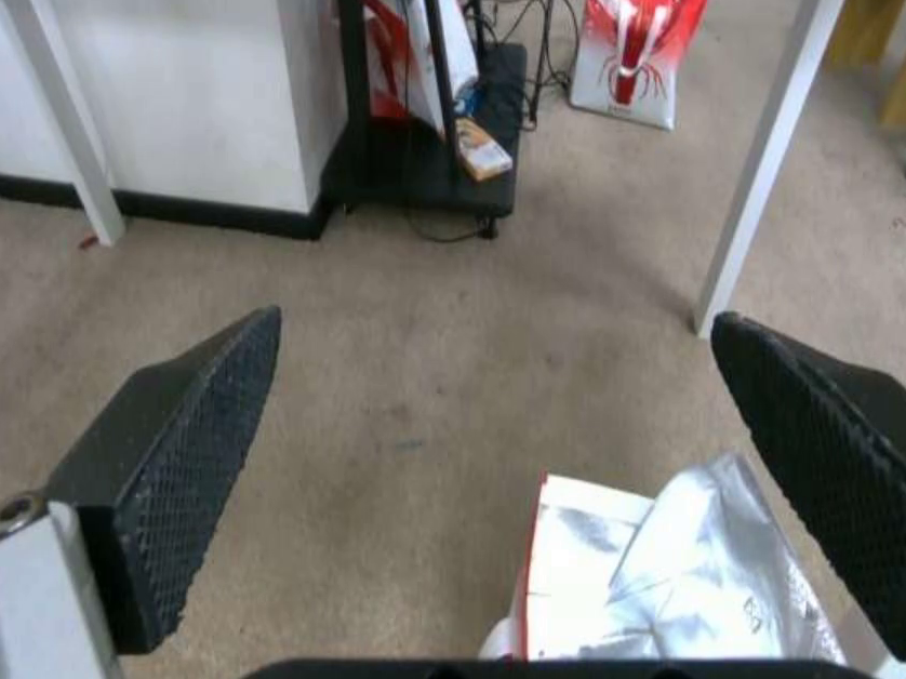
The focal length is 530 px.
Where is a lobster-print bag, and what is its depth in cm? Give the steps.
Location: (643, 8)
Edge pixels: (583, 22), (685, 48)
Apparent size = √((685 − 583)² + (48 − 22)²) = 105 px
Physical size ≈ 25.9 cm
Distance = focal length × physical size ÷ apparent size = 530 × 25.9 ÷ 105 = 130.7 cm
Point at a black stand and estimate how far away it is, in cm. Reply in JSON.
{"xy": [388, 161], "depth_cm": 114.9}
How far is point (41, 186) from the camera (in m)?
1.13
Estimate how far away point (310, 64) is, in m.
1.01
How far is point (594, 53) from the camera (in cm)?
138.5
